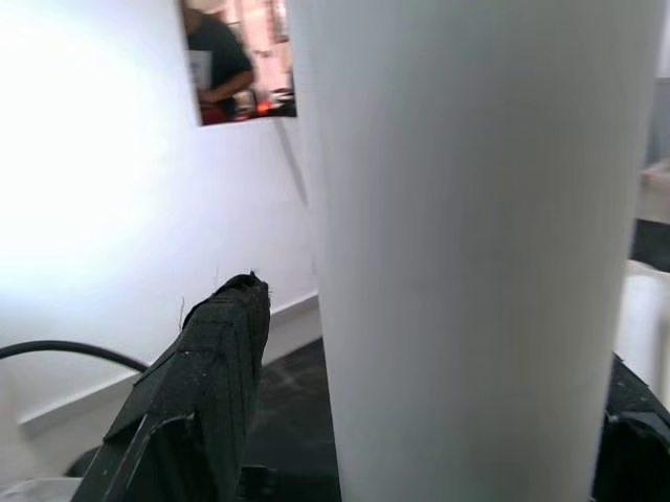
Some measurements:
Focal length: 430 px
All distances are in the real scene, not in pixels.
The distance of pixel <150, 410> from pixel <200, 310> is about 2.4 centimeters.
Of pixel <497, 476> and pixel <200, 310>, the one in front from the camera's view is pixel <497, 476>.
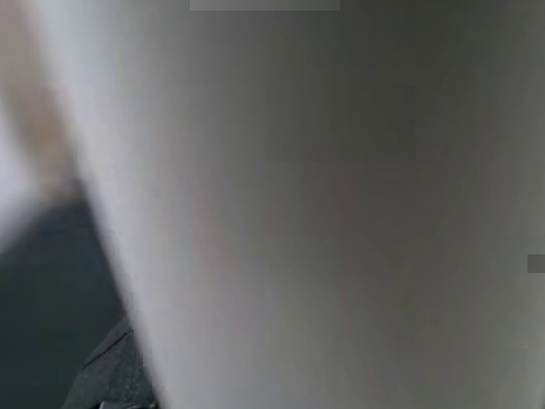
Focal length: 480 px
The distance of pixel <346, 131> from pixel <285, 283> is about 1.7 centimeters.
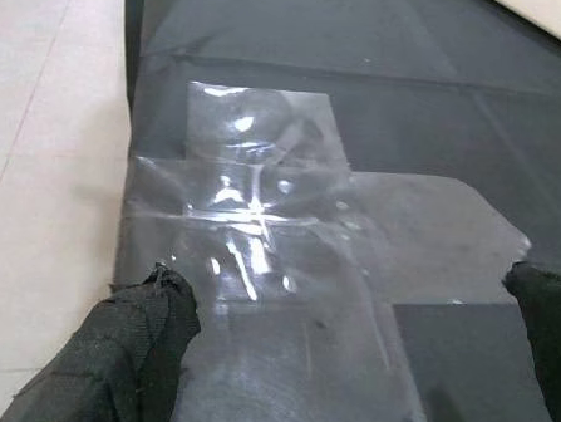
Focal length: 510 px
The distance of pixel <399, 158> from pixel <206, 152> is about 7.4 centimeters.
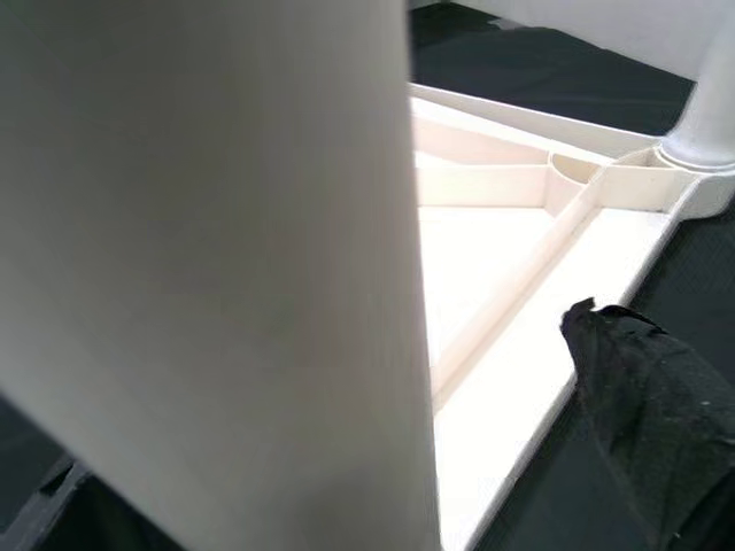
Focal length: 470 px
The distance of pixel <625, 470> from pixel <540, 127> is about 30.6 centimeters.
